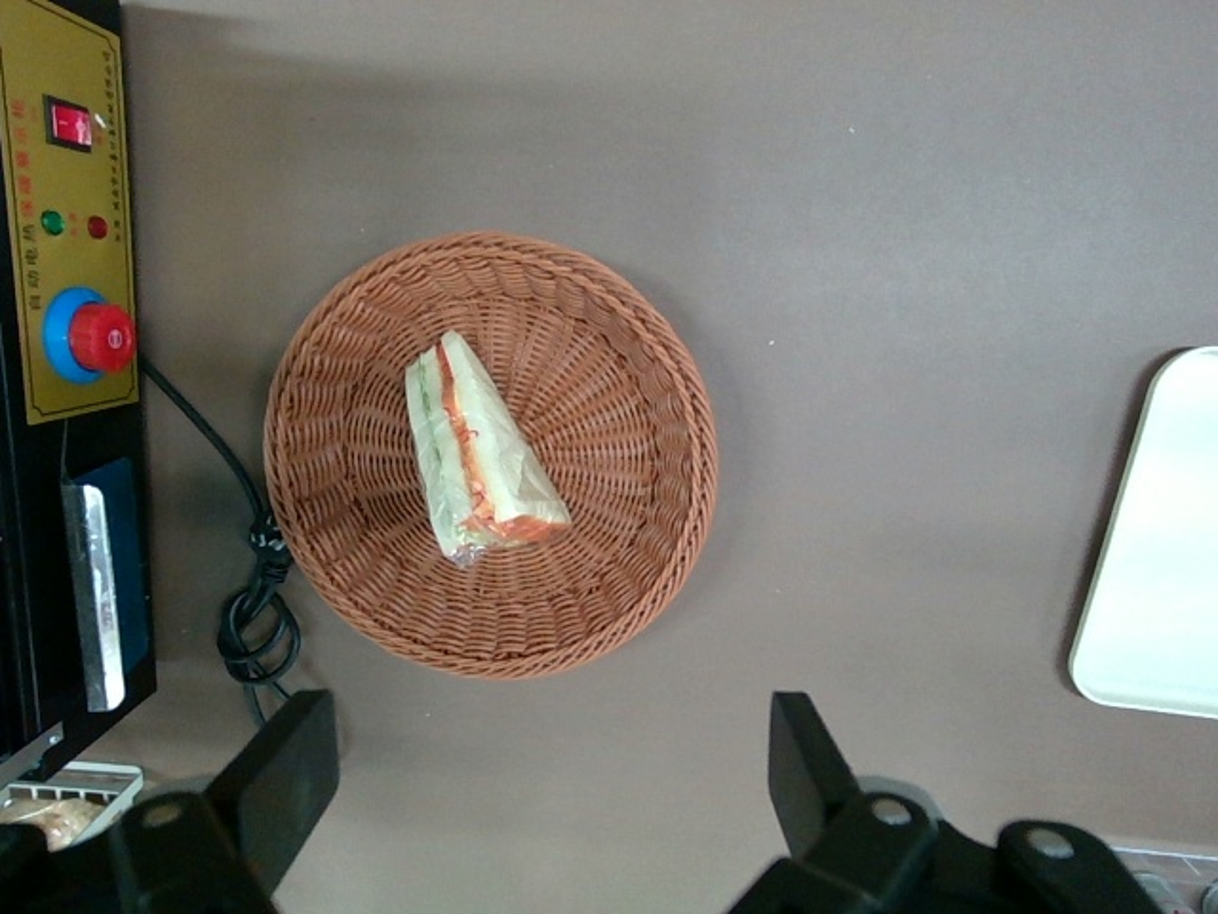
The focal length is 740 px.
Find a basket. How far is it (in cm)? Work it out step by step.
Location: (630, 326)
Endpoints: (265, 456), (716, 456)
Size in pixels = 716 - 265 = 451 px
Actual size: about 28.9 cm
Depth = focal length * actual size / size in pixels = 740 * 28.9 / 451 = 47.4 cm
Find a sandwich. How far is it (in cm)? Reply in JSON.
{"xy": [476, 452], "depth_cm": 42.3}
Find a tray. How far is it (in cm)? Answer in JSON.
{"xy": [1161, 553], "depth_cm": 51.9}
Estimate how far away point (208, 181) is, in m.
0.489
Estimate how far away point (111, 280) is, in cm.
46.8
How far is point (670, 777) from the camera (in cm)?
58.2
